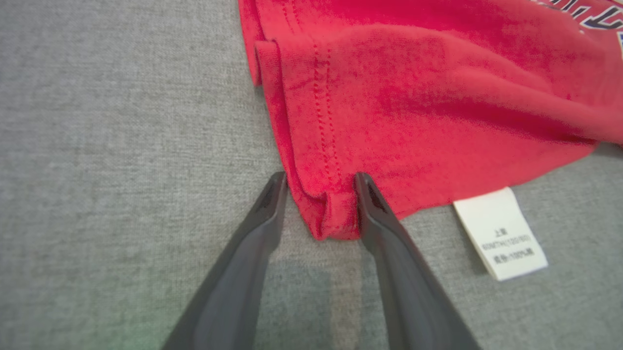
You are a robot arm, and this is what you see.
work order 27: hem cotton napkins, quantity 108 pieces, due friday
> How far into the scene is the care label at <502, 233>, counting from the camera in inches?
About 3.8in
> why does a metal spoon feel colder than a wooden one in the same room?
metal conducts heat away from your hand faster than wood does.
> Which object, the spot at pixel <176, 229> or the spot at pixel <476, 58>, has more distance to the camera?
The spot at pixel <476, 58>
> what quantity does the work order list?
108 pieces
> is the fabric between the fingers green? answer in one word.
no
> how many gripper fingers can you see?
there are two gripper fingers in view.
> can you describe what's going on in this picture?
a two-fingered gripper is at the folded corner of a red garment with a small white tag, lying on a grey fabric surface.
